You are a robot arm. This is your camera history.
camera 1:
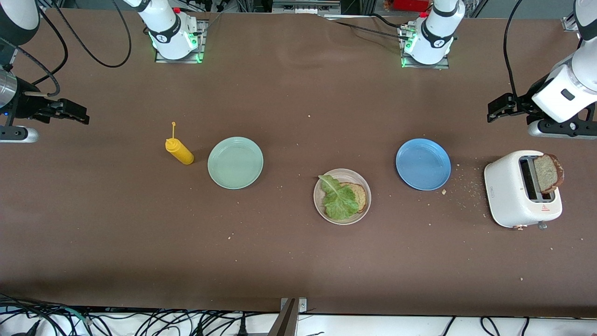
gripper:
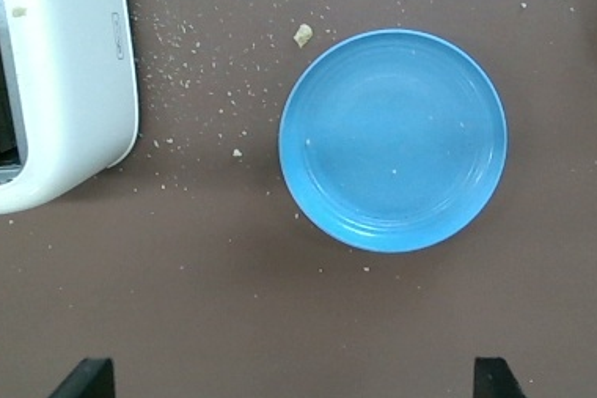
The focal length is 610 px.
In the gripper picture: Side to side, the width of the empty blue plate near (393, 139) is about 19.9 cm.
